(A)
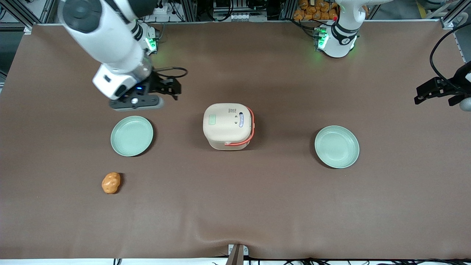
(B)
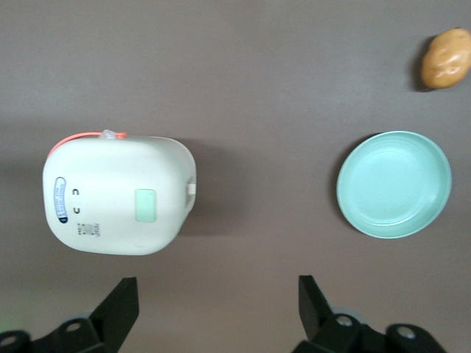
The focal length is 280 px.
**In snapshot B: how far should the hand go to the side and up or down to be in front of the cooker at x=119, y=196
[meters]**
Left by 0.147 m, up by 0.002 m

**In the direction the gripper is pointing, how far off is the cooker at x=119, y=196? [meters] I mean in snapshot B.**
0.213 m

